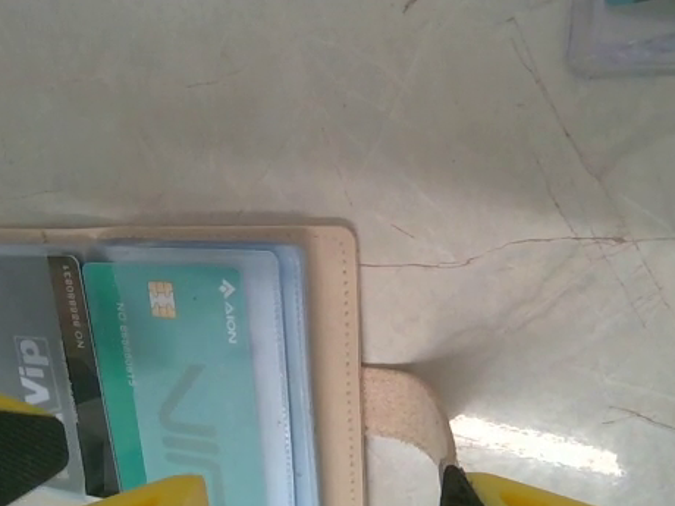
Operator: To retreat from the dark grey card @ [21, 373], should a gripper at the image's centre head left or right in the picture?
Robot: right
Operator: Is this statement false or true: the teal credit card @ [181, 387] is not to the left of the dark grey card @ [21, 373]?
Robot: true
